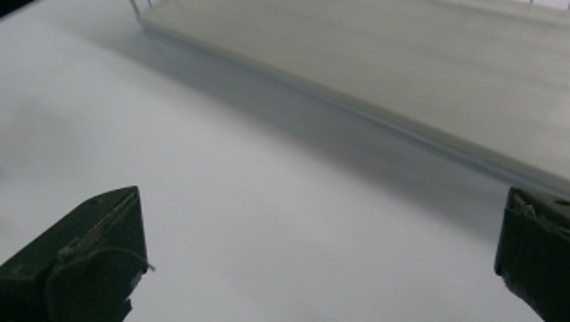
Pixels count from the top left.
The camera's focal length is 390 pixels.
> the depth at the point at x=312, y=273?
0.193 meters
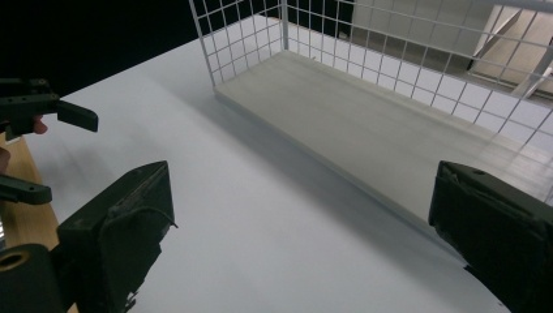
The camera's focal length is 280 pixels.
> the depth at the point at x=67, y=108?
0.290 meters
